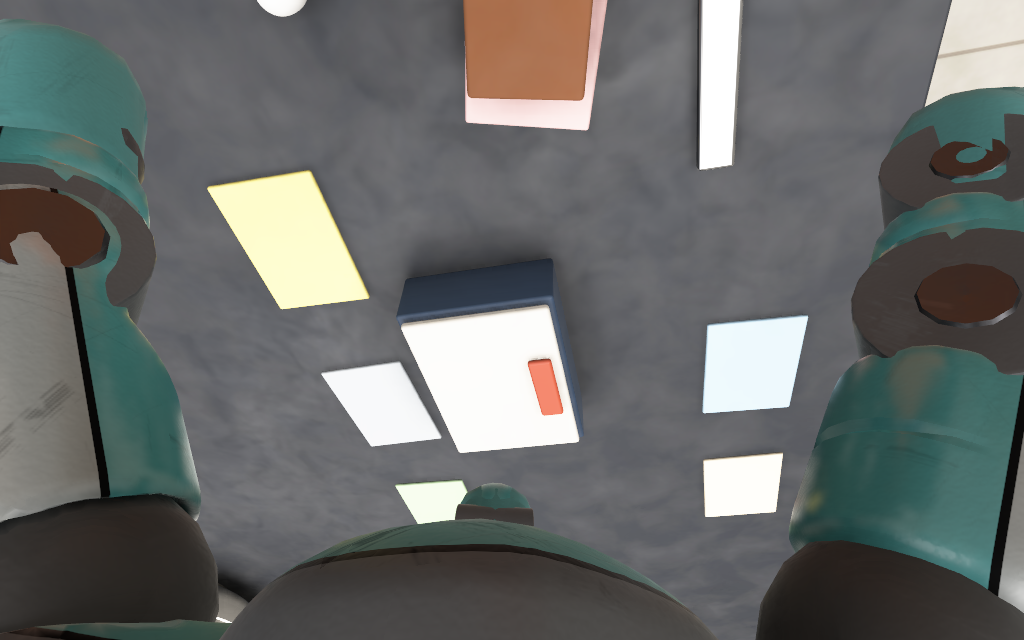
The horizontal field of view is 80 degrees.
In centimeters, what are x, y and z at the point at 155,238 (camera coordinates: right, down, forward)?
(-20.7, -4.7, 35.6)

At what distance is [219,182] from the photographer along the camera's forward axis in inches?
12.91

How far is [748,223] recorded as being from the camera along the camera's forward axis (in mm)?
333

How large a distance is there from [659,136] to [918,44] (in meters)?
0.11

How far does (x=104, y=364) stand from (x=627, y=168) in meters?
0.28

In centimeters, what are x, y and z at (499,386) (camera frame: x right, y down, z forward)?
(-0.8, 4.0, 37.2)

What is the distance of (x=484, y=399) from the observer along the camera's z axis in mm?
381

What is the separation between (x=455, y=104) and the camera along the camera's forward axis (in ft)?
0.96

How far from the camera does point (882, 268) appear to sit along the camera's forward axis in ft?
0.25

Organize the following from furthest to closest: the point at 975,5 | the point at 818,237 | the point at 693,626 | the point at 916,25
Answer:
the point at 975,5 → the point at 818,237 → the point at 916,25 → the point at 693,626

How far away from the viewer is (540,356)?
13.87 inches

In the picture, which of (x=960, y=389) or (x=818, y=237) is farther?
(x=818, y=237)

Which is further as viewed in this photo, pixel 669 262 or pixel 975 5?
pixel 975 5

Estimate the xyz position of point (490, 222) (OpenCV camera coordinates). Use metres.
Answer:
(-0.012, -0.054, 0.339)

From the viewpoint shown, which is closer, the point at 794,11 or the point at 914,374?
the point at 914,374

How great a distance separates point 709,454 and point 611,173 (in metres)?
0.27

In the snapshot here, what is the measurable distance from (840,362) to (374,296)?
30.7 centimetres

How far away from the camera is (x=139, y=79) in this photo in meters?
0.29

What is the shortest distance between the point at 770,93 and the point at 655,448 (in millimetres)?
285

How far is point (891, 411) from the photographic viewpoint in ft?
0.21

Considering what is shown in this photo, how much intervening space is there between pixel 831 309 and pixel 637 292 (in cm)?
11.9

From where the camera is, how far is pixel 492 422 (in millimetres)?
397

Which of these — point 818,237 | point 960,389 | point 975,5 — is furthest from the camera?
point 975,5
